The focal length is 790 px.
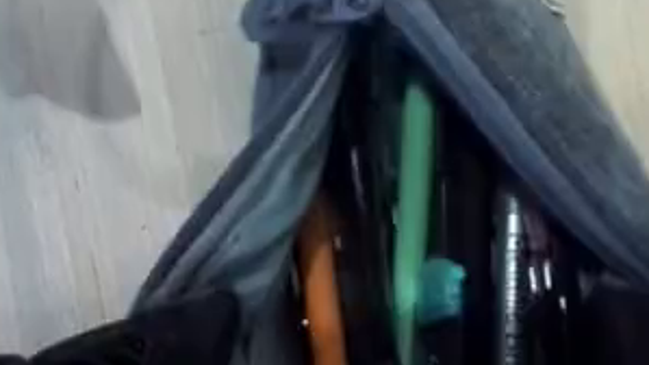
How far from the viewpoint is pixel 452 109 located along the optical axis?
0.234 meters

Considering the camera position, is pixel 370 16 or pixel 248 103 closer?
pixel 370 16

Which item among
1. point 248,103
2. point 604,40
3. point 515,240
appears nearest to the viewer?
point 515,240

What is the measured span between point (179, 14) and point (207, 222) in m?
0.109

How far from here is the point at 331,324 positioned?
239mm

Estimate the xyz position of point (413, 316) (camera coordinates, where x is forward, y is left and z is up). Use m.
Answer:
(0.232, -0.026, -0.040)

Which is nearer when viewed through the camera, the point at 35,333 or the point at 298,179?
the point at 298,179

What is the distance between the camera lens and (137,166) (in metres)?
0.289

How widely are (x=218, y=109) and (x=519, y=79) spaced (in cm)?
12.0

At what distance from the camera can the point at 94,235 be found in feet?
0.948

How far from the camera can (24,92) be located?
30.0 centimetres

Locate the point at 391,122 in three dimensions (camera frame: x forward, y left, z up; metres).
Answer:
(0.237, -0.020, 0.018)

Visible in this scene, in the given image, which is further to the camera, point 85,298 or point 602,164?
point 85,298

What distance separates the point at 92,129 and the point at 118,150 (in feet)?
0.041

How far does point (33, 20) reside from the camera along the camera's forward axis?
0.992ft

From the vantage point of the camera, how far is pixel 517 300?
0.223 m

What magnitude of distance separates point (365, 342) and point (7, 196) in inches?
5.68

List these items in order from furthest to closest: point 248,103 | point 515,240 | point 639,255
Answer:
1. point 248,103
2. point 515,240
3. point 639,255

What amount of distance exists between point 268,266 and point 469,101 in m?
0.071

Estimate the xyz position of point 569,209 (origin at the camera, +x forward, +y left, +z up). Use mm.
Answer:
(200, -63, -7)

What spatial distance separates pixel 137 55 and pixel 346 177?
10.1cm

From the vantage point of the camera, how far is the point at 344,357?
0.238 metres

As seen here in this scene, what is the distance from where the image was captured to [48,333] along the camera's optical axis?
0.288 meters
